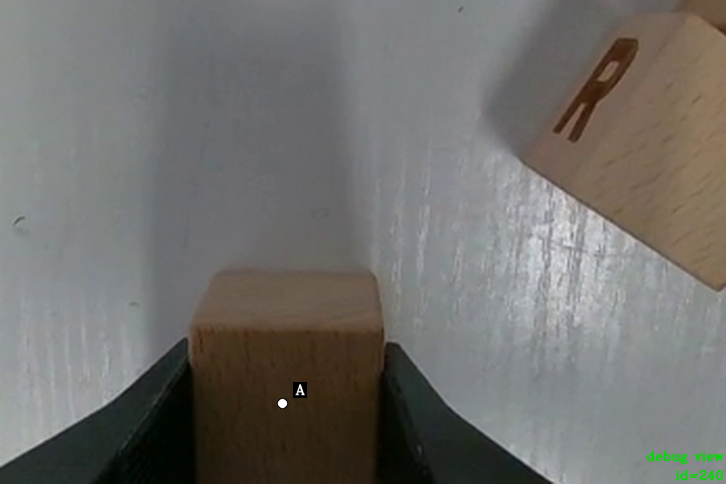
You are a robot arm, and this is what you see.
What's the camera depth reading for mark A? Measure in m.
0.131

